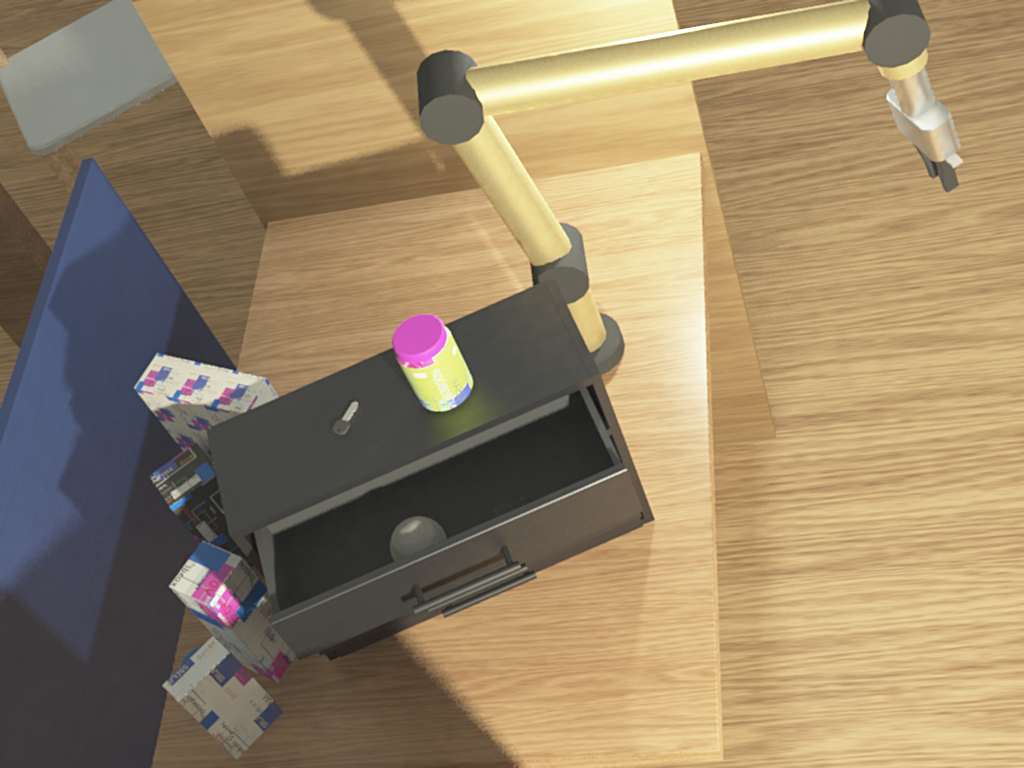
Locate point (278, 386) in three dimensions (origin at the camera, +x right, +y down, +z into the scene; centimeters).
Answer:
(-36.0, 0.4, 229.0)

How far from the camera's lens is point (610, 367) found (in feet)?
6.956

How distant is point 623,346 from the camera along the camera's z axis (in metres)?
2.134

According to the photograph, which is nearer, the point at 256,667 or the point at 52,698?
the point at 256,667

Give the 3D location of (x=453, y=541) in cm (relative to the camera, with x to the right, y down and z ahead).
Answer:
(-6.5, 17.5, 164.5)

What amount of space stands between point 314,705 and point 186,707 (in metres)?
0.192

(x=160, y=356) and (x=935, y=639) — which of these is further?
(x=935, y=639)

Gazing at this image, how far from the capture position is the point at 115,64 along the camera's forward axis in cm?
355.2

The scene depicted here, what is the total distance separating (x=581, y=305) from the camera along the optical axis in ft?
6.697

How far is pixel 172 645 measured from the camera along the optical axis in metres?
2.515

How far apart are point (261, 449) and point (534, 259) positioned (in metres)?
0.449

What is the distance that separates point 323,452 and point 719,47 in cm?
66.4

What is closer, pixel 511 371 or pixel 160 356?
pixel 511 371

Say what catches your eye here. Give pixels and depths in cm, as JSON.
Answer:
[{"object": "box", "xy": [233, 609], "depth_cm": 184.3}, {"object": "key", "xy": [344, 422], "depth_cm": 177.1}]

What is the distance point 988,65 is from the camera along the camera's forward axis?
3402 millimetres

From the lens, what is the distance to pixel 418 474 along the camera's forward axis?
5.936 ft

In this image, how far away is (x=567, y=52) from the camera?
1751mm

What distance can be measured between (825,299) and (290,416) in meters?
1.626
